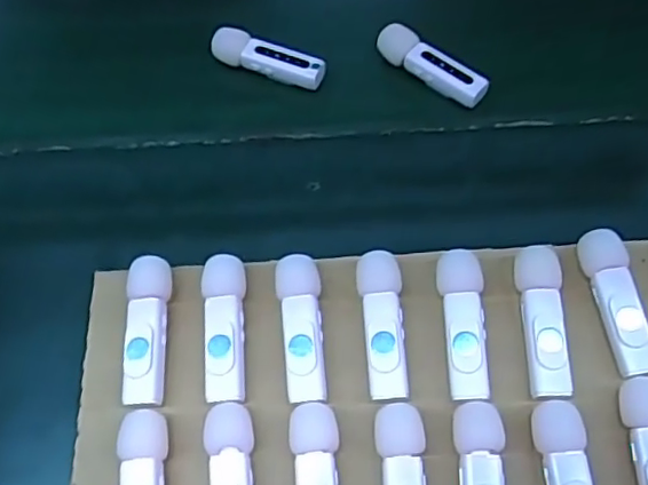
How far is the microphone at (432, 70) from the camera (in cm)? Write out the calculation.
Edge pixels: (379, 32), (481, 99)
True span across the view ≈ 6.6 cm
Span in pixels = √((481 − 379)² + (99 − 32)²) = 122 px
Focal length ≈ 670 px
Distance from the camera = focal length × true span ÷ span in pixels = 670 × 6.6 ÷ 122 = 36.2 cm
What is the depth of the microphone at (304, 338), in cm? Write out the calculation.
Edge pixels: (295, 254), (307, 402)
True span across the view ≈ 6.4 cm
Span in pixels = √((307 − 295)² + (402 − 254)²) = 148 px
Distance from the camera = focal length × true span ÷ span in pixels = 670 × 6.4 ÷ 148 = 29.0 cm
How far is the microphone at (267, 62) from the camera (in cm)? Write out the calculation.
Edge pixels: (211, 38), (323, 79)
True span across the view ≈ 6.6 cm
Span in pixels = √((323 − 211)² + (79 − 38)²) = 119 px
Distance from the camera = focal length × true span ÷ span in pixels = 670 × 6.6 ÷ 119 = 37.2 cm
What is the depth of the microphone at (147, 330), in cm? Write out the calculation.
Edge pixels: (150, 255), (144, 404)
True span across the view ≈ 6.5 cm
Span in pixels = √((150 − 144)² + (404 − 255)²) = 149 px
Distance from the camera = focal length × true span ÷ span in pixels = 670 × 6.5 ÷ 149 = 29.2 cm
